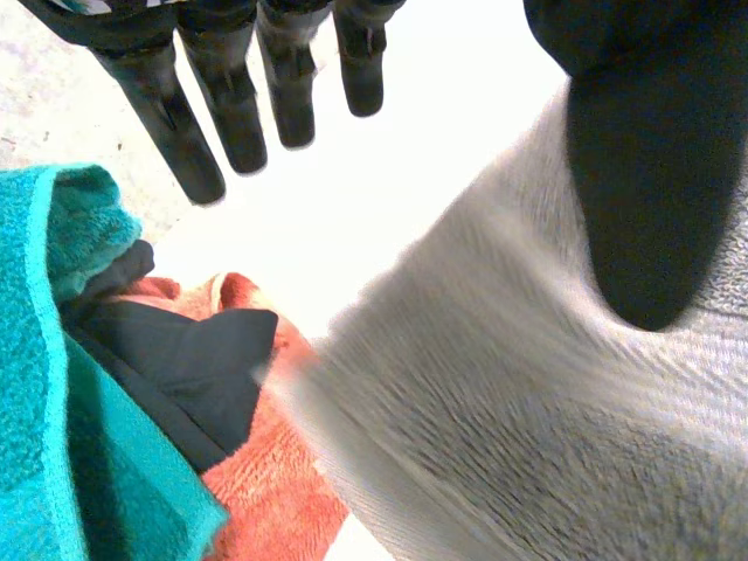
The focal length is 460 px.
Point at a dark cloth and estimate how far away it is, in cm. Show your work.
Pixel: (185, 368)
Edges: (136, 401), (234, 310)
Apparent size = √((234 - 136)² + (401 - 310)²) = 134 px
True size ≈ 5.8 cm
Distance from the camera = focal length · true size / apparent size = 460 · 5.8 / 134 = 19.9 cm
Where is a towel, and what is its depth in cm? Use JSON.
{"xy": [97, 487], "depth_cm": 16.7}
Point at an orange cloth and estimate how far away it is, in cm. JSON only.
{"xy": [286, 513], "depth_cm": 15.9}
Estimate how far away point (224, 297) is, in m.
0.28
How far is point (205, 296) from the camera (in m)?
0.26
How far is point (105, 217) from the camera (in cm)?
25.7
